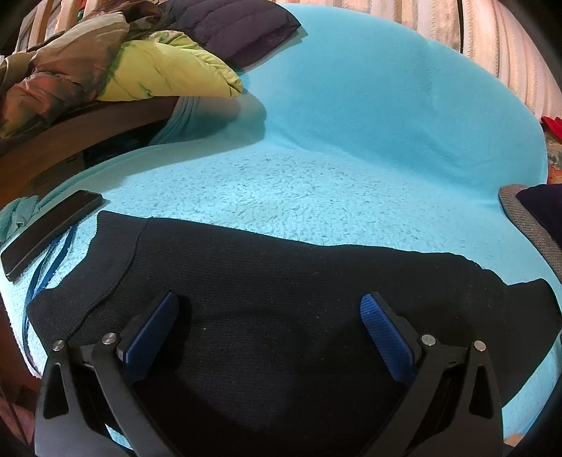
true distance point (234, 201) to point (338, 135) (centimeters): 40
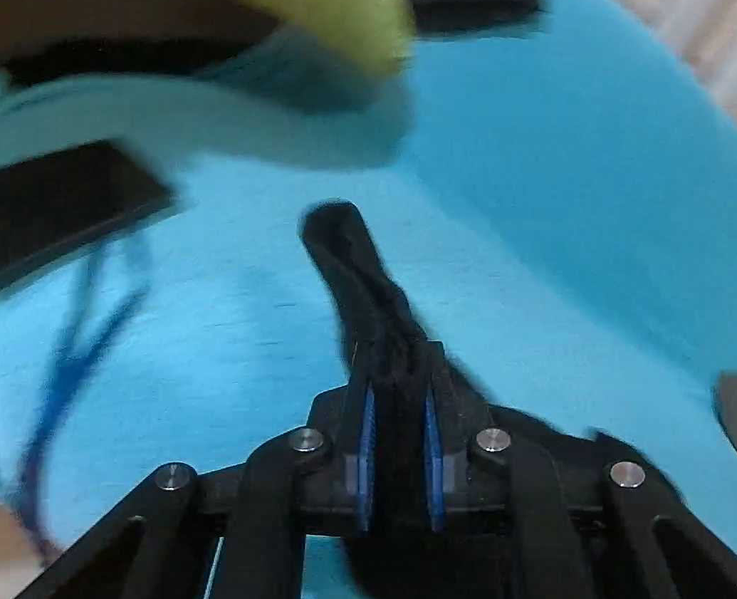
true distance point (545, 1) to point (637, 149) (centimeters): 29
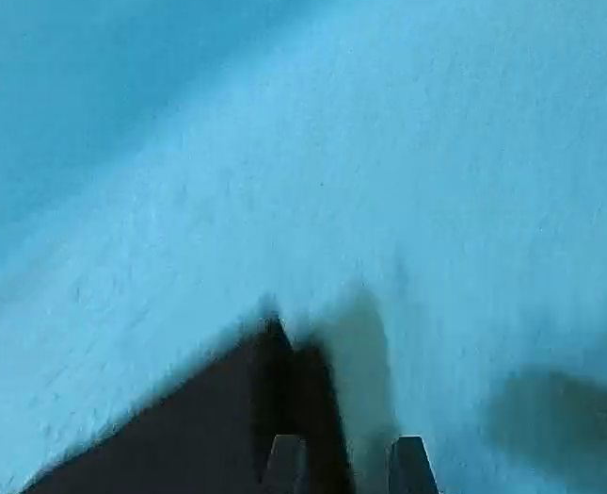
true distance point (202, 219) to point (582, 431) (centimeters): 27
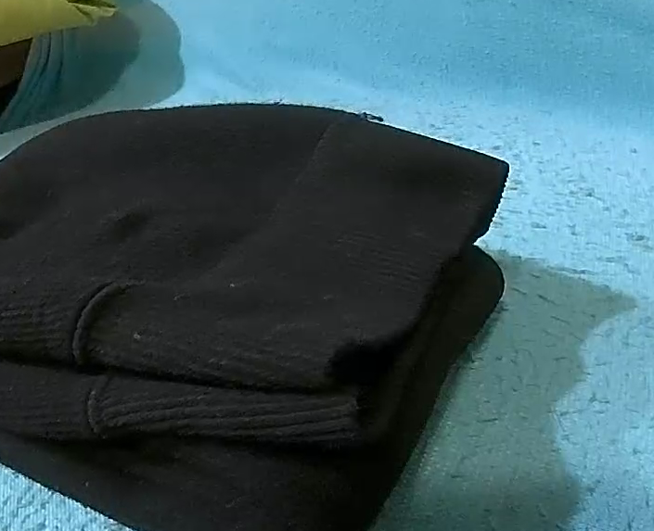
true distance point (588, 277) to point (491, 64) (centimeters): 33
